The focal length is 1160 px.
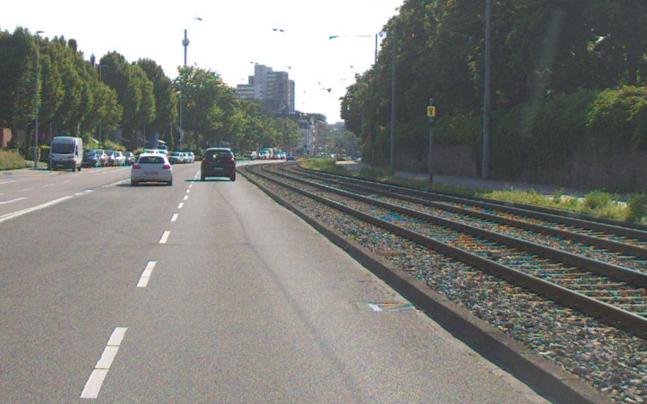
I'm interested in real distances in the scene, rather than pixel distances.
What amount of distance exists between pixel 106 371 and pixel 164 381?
0.54 metres

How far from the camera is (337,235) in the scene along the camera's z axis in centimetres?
2080

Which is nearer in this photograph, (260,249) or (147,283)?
(147,283)

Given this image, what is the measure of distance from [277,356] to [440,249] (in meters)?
10.4

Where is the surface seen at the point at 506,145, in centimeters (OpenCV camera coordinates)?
(869, -257, 5563)

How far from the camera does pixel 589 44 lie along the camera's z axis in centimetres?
6509

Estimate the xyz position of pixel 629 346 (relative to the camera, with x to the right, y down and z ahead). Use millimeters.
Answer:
(2432, 1098, 9436)

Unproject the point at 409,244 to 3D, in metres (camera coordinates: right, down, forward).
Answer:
(1.45, 0.69, 19.94)

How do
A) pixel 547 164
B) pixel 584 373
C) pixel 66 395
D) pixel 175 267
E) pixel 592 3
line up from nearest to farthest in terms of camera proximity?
pixel 66 395
pixel 584 373
pixel 175 267
pixel 547 164
pixel 592 3

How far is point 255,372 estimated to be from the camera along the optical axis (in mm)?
8229

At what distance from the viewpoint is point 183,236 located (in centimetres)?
2069

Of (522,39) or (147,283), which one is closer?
(147,283)

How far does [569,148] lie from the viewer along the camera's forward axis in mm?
46702

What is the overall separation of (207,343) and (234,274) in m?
5.28

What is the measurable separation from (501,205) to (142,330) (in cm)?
2416

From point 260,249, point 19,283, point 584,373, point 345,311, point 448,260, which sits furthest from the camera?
point 260,249

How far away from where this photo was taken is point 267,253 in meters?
17.7

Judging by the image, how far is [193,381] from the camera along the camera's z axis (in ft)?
25.5

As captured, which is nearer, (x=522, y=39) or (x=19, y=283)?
(x=19, y=283)

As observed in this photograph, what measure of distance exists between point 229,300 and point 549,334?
3717 millimetres

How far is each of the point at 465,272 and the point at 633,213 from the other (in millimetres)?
11729

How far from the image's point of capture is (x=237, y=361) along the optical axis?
8538 millimetres

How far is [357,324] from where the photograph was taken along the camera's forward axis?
1063cm
